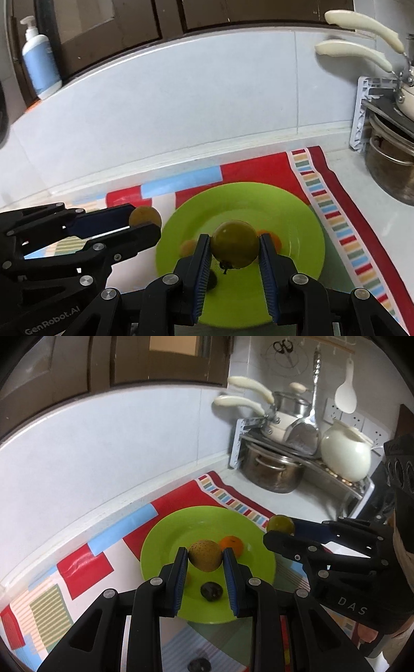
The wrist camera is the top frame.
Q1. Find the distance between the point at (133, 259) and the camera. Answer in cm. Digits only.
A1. 28.1

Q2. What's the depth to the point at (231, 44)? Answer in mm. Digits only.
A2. 281

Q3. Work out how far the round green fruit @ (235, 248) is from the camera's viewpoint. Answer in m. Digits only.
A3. 0.102

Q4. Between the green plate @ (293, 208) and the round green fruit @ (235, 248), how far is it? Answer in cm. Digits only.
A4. 20.2

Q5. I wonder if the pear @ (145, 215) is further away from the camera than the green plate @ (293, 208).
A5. nope

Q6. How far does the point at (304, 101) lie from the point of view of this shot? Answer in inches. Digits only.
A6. 13.3

